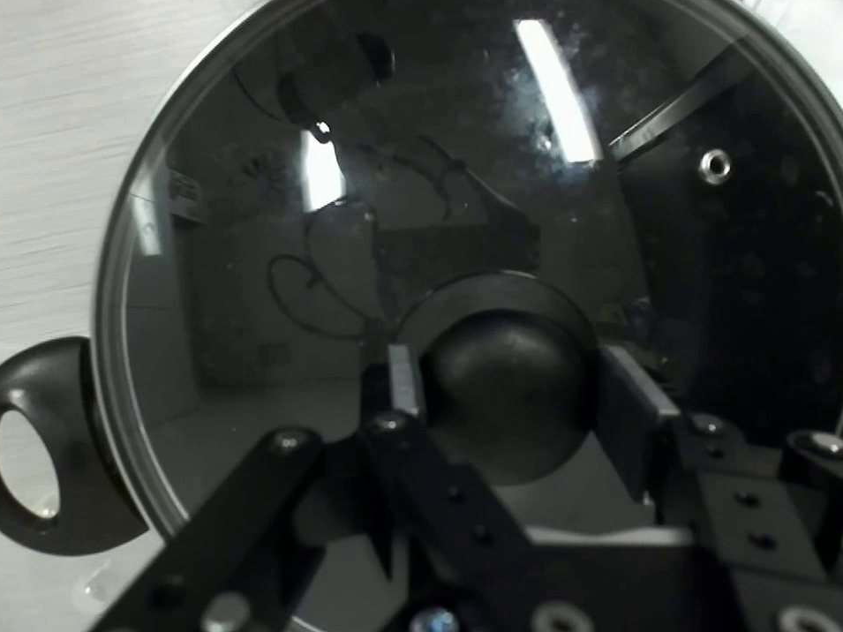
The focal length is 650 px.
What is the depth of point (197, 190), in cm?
20.1
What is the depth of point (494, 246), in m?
0.19
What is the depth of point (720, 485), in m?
0.10
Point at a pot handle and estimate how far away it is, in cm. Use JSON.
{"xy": [36, 386], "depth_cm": 23.6}
